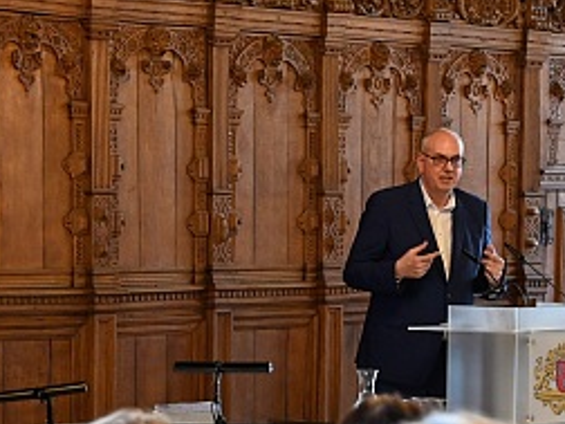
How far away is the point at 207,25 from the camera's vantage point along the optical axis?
8769mm

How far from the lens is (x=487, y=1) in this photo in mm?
9670

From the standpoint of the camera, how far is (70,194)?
329 inches

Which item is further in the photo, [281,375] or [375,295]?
[281,375]

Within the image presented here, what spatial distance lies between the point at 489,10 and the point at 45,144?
255 centimetres

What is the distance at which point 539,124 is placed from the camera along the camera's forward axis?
32.2 ft

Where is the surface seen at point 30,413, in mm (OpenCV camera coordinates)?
(-1042, 837, 8148)

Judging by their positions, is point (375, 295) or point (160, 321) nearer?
point (375, 295)

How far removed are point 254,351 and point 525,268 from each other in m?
1.58

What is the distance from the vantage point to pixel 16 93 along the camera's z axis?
27.0 feet

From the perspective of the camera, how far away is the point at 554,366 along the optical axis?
21.5 feet

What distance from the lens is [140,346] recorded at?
8524mm

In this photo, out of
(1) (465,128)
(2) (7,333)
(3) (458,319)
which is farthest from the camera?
(1) (465,128)

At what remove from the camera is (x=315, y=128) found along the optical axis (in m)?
9.12

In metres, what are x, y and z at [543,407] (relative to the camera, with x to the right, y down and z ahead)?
(0.89, 0.66, 6.56)

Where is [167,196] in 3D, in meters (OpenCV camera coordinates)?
(-0.51, -0.07, 8.69)

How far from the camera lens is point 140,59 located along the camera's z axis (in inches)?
339

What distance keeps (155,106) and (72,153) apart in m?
0.49

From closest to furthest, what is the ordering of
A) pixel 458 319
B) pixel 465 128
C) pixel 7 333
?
pixel 458 319
pixel 7 333
pixel 465 128

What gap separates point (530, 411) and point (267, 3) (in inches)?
120

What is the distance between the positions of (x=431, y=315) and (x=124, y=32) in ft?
7.06

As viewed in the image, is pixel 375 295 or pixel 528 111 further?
pixel 528 111

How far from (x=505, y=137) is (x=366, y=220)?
2618 mm
